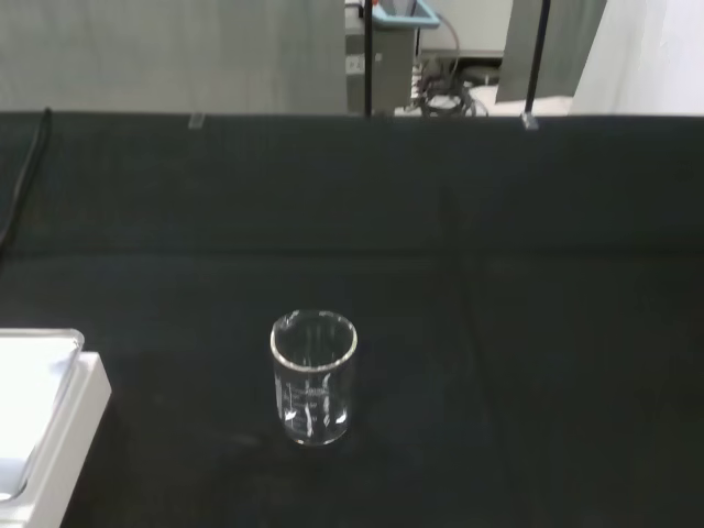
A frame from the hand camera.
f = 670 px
Does point (x=185, y=268) fall at a range of less than 100 cm from the camera?

yes

Based on this photo, what's the distance between point (x=234, y=177) and point (x=518, y=223)?

36.5 cm

For this image, determine the depth of point (x=188, y=166).

89.4 cm

How far does the camera sit from point (x=518, y=223)?

81.0 cm

Could you estimate how far point (x=188, y=395) is from the camera?

60.1 cm

What is the distance between the camera and point (x=113, y=510)?

51.4 cm

closer one? point (x=234, y=177) / point (x=416, y=97)

point (x=234, y=177)

Could you work out the distance between point (x=185, y=268) and point (x=188, y=395)?

17.7 cm

